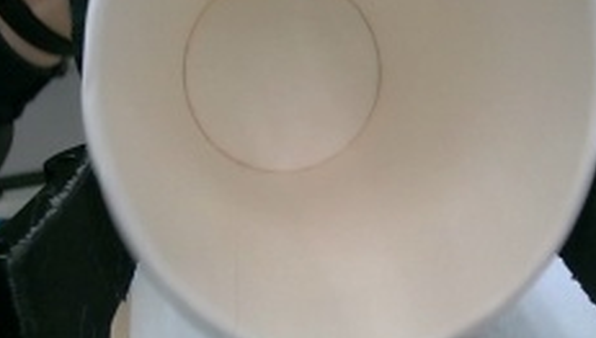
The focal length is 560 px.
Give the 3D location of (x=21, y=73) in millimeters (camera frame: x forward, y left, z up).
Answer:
(295, 144, 50)

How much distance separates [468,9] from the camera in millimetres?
99

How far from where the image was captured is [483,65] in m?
0.10

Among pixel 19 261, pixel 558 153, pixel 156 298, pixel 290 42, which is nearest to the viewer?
pixel 19 261

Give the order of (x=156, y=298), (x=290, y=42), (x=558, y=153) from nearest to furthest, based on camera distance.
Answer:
1. (x=558, y=153)
2. (x=290, y=42)
3. (x=156, y=298)

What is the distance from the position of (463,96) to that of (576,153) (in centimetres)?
2.5

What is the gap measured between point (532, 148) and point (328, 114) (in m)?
0.05

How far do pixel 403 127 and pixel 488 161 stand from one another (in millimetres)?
24

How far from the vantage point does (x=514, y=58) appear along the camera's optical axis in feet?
0.31

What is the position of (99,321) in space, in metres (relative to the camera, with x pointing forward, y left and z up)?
(0.083, 0.030, -0.023)

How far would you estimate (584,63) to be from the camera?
0.278 ft

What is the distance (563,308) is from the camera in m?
0.30

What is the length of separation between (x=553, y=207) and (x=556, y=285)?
25.9cm

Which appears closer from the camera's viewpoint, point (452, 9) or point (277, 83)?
point (452, 9)

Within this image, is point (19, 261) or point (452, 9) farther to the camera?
point (452, 9)

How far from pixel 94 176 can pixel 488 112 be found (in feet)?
0.22

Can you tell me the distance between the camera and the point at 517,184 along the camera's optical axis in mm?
92

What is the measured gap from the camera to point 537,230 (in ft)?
0.28

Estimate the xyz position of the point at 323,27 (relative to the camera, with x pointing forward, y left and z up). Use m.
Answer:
(0.119, -0.005, 0.030)

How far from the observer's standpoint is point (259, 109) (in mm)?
123

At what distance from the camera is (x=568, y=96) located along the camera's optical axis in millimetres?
87
